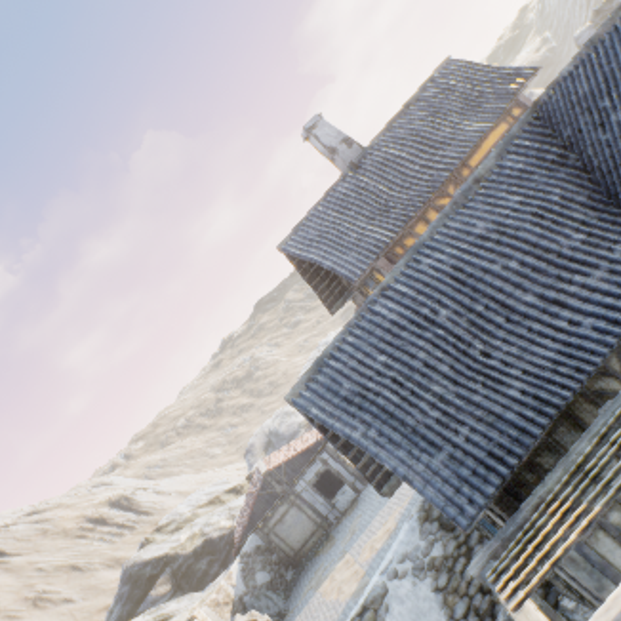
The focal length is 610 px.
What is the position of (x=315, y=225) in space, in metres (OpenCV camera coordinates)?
(0.07, -3.03, 22.10)

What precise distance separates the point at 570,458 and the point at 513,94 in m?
16.5

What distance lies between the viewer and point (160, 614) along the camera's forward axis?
94.8 ft

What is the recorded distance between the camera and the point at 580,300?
10.1 meters

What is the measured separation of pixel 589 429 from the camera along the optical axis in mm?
8631

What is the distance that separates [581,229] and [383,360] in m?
4.01

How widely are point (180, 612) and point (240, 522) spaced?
7.51 metres

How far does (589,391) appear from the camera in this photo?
9653mm

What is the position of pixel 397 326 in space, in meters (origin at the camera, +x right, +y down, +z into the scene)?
(1.51, 0.30, 11.20)

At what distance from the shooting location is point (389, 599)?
37.5 feet

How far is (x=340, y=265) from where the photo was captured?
2031 cm

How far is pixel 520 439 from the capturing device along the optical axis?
8.99 m

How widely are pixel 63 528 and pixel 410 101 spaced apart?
222ft

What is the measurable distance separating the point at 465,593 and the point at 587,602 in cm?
232

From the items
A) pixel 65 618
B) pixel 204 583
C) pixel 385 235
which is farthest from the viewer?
pixel 65 618

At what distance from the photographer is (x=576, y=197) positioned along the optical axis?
1134cm

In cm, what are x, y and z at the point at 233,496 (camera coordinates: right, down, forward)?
(-626, 1469, 4748)

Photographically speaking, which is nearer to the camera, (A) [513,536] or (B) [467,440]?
(A) [513,536]

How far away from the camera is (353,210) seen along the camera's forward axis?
21760mm

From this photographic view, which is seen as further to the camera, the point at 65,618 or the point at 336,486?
the point at 65,618

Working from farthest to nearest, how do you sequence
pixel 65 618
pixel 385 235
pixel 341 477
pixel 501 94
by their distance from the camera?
pixel 65 618 → pixel 341 477 → pixel 501 94 → pixel 385 235

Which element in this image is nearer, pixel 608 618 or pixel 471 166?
pixel 608 618

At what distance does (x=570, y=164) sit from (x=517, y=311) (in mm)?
3249
